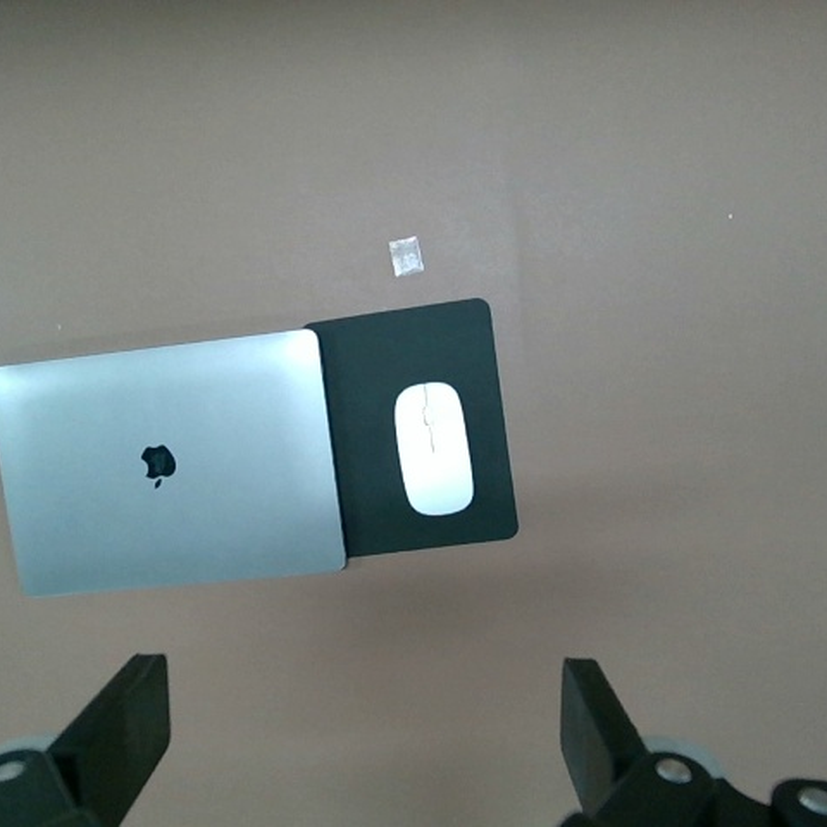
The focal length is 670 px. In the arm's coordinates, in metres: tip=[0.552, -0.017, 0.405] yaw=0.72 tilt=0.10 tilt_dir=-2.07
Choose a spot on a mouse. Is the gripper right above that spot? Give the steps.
Mouse: at (431, 435)
Spot straight below the gripper: (441, 435)
Gap right in the picture ≈ -0.008 m
Gap up in the picture ≈ 0.000 m
Picture right, in the arm's axes = (cos(yaw), sin(yaw)) = (cos(0.72), sin(0.72)) = (0.752, 0.659)
Picture up, in the arm's axes = (-sin(yaw), cos(yaw)) = (-0.659, 0.752)
Move = gap right × picture right + gap up × picture up = -0.008 × (0.752, 0.659) + 0.000 × (-0.659, 0.752) = (-0.006, -0.005) m
New position = tip + move = (0.552, -0.017) + (-0.006, -0.005) = (0.546, -0.022) m
Distance to move = √((-0.006)² + (-0.005)²) = 0.008 m
Lined up (within 0.02 m)? 0.008 < 0.02, so yes
